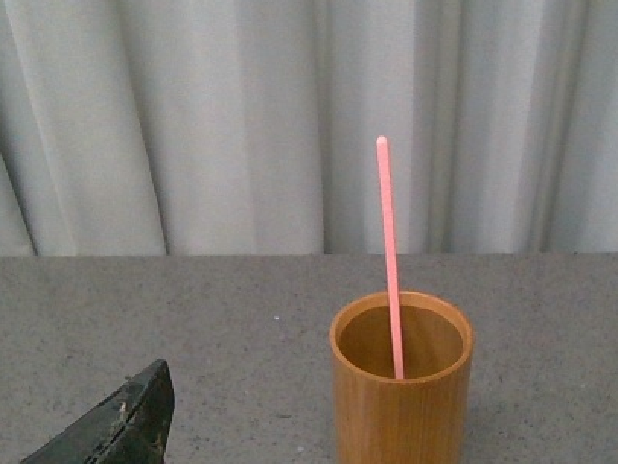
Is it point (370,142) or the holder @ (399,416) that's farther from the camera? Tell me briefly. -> Point (370,142) is further away.
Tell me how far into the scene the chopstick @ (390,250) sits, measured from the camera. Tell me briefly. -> The chopstick @ (390,250) sits about 0.373 meters away.
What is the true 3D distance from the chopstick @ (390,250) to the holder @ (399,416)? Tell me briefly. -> I get 0.101 meters.
